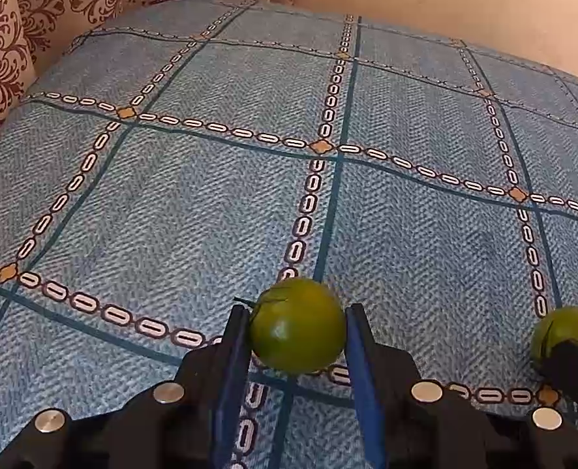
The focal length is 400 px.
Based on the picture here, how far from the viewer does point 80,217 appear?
179 millimetres

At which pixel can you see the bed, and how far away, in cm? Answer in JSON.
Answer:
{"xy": [171, 201], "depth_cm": 19.1}

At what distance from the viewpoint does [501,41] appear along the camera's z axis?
877 millimetres

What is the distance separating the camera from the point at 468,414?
0.231 feet

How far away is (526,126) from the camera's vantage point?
271 mm

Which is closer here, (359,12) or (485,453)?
(485,453)

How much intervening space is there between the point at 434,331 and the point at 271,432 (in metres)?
0.078

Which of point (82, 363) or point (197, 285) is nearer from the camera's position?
point (82, 363)

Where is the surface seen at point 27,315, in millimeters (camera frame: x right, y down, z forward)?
(-111, 36, 142)

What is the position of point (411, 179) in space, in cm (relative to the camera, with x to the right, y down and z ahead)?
(6.9, -3.1, 21.7)

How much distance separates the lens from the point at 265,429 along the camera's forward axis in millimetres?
126

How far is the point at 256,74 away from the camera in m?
0.274

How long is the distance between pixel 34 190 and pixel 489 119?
1.027ft

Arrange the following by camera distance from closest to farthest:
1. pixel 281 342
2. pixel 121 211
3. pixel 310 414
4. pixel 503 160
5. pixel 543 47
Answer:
pixel 281 342
pixel 310 414
pixel 121 211
pixel 503 160
pixel 543 47

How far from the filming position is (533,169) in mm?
237

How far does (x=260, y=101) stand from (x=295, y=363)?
7.44 inches

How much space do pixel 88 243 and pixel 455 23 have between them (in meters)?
1.054

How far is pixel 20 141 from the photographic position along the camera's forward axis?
0.205 m
